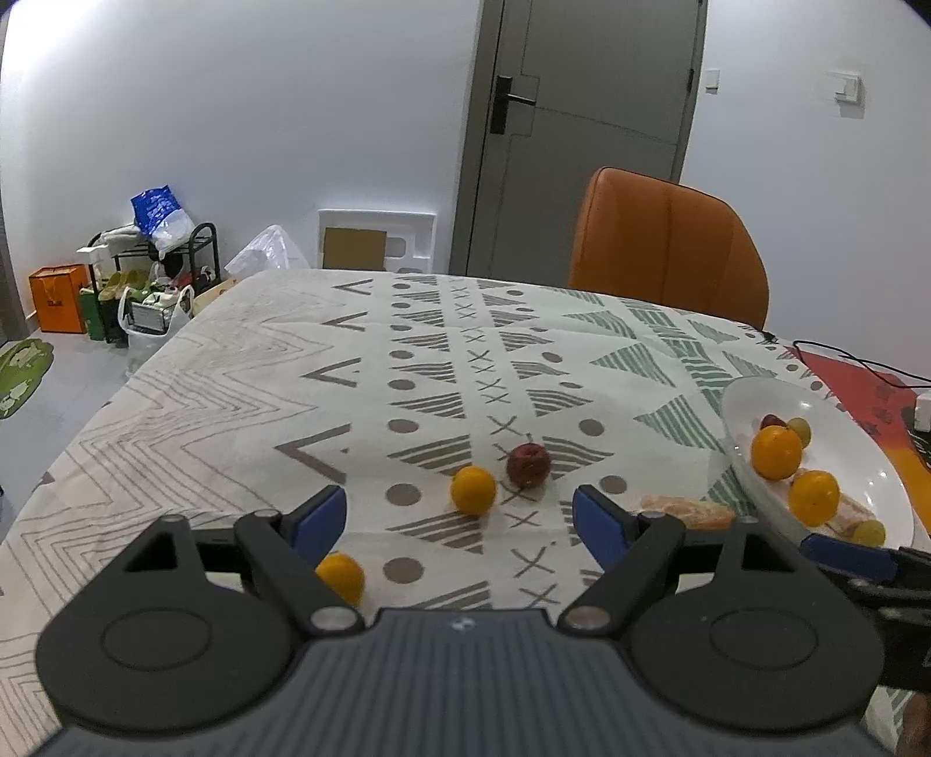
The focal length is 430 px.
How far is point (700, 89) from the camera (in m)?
1.25
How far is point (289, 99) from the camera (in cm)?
128.8
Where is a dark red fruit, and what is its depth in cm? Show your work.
Pixel: (528, 464)
Edge pixels: (506, 474), (550, 459)
Span in pixels = √((550 − 506)² + (474 − 459)²) = 46 px
Physical span ≈ 2.7 cm
Depth = focal length × physical span ÷ span in pixels = 430 × 2.7 ÷ 46 = 25.2 cm
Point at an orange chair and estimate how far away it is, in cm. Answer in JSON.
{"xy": [670, 245], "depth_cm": 76.2}
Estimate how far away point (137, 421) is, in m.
0.24
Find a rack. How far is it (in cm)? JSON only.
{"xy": [210, 254], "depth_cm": 157.0}
